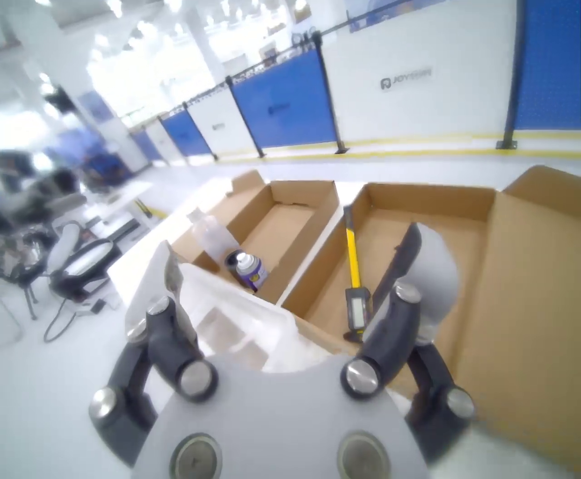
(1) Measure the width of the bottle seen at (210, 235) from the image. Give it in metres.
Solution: About 0.060 m.
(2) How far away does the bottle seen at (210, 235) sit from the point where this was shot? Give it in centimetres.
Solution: About 43.9 cm.
